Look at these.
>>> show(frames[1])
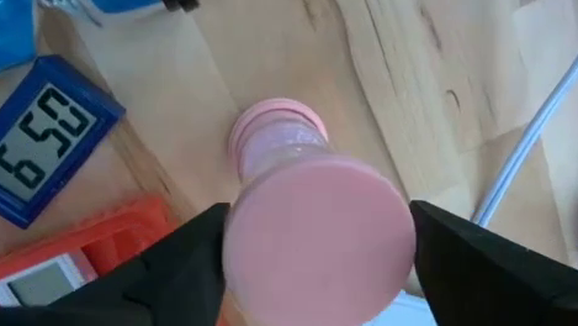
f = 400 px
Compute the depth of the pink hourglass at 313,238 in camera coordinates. 0.087 m
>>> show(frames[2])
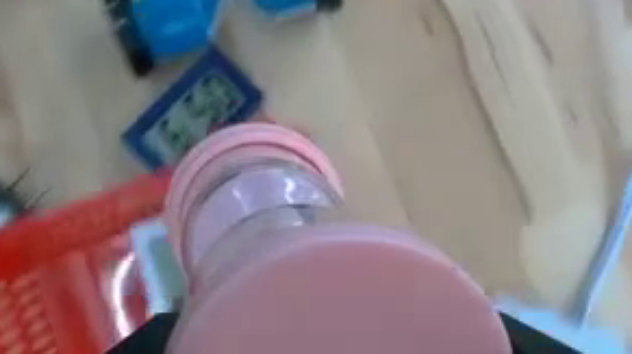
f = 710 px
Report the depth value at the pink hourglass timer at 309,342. 0.081 m
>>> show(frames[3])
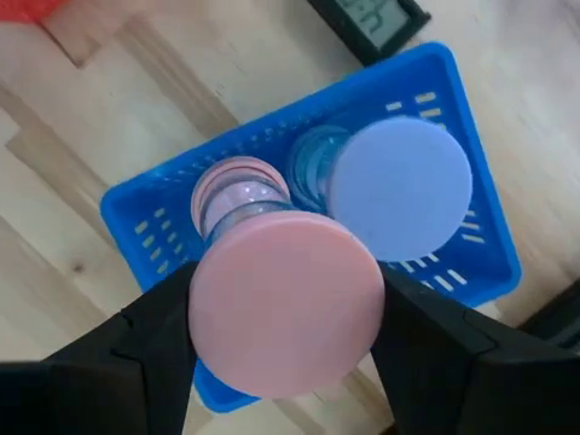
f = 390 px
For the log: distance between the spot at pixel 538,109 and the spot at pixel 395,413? 0.208 m
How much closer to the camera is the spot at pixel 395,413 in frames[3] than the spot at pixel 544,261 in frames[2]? 0.258 m
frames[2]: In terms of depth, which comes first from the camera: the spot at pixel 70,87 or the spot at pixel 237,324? the spot at pixel 237,324
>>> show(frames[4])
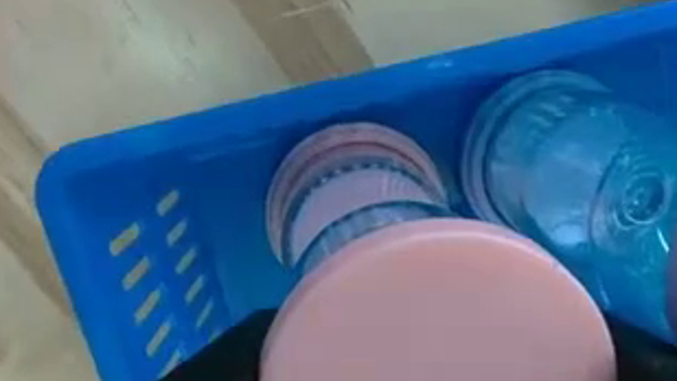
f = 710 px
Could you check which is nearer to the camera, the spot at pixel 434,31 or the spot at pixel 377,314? the spot at pixel 377,314
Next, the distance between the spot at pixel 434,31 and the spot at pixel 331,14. 0.025 m
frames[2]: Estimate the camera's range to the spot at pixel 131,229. 0.317 m
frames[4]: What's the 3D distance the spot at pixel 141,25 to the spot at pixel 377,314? 0.114 m
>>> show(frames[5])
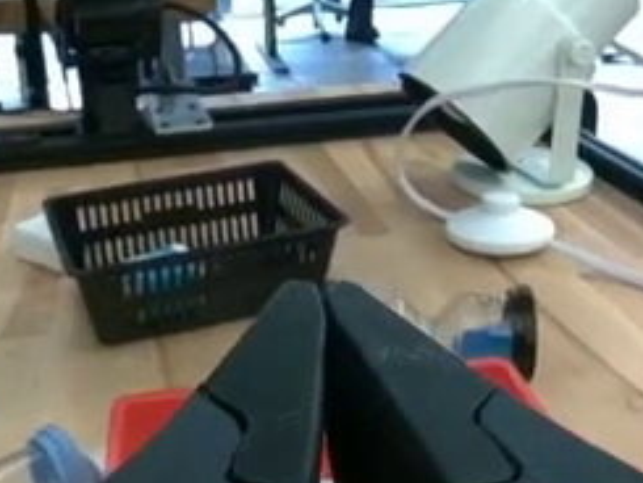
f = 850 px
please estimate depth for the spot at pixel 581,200 0.628 m
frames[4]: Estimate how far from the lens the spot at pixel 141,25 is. 0.169 m
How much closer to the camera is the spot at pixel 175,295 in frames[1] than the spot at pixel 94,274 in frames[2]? 0.262 m
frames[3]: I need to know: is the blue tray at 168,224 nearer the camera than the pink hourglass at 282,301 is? no
